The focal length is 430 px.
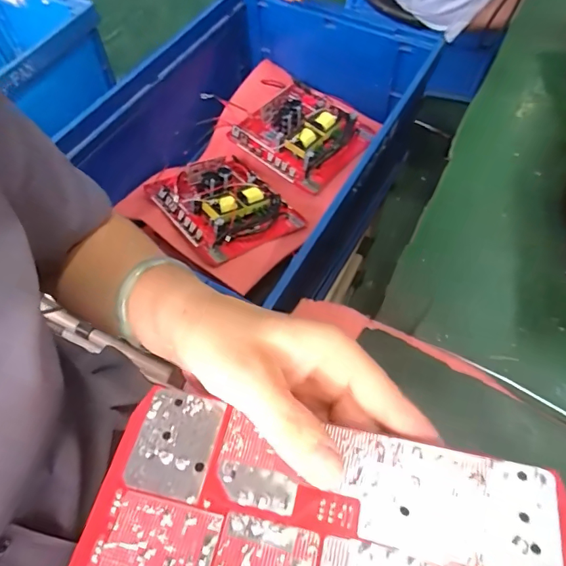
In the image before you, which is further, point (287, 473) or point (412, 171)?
point (412, 171)

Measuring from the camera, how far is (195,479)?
7.28 inches

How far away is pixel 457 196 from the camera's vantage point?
339 mm

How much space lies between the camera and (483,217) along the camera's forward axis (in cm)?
32.3

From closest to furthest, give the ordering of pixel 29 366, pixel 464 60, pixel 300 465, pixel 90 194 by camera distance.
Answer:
pixel 300 465 → pixel 29 366 → pixel 90 194 → pixel 464 60

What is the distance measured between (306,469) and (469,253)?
21.0 centimetres

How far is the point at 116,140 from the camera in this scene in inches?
26.68

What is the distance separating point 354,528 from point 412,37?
69.2cm

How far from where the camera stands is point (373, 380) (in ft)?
0.633

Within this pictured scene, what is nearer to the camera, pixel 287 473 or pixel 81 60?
pixel 287 473

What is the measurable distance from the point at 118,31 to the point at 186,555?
2.014 metres

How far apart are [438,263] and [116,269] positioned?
0.235 meters

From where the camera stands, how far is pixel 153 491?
183 mm

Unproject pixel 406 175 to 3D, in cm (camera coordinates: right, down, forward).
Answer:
(39.1, -34.1, 136.8)

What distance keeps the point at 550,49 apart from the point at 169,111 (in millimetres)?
544

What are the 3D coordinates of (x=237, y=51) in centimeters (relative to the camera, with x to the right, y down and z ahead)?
(-8.4, -42.6, 79.7)

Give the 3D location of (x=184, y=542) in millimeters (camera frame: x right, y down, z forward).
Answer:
(-39, 103, 172)

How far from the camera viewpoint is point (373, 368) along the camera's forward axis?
0.194 m

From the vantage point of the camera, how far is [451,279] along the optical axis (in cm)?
30.1

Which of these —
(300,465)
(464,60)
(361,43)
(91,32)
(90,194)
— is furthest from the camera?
(464,60)

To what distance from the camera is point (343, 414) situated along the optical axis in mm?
199

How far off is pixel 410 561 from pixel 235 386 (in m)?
0.094

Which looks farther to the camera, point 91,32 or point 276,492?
point 91,32
